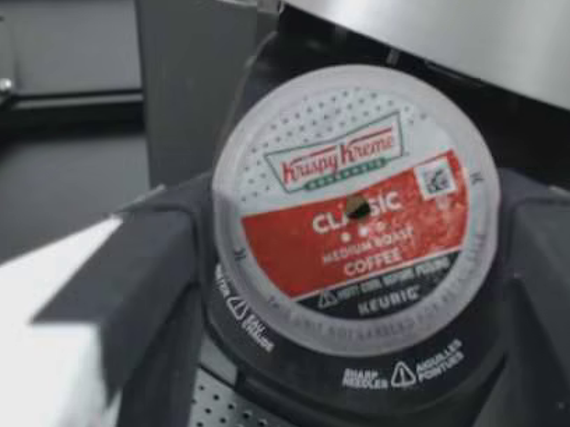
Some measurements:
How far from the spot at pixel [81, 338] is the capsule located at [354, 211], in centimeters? I'd say 5.4 centimeters.
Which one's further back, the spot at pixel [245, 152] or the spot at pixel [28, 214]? The spot at pixel [28, 214] lies farther out.
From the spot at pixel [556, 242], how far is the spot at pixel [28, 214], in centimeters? roughly 50.7 centimeters
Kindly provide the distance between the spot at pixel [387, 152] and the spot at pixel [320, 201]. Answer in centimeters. 1.1 centimeters or so.
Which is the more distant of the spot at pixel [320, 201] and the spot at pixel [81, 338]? The spot at pixel [320, 201] sits farther back.
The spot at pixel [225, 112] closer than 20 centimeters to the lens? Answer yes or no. no
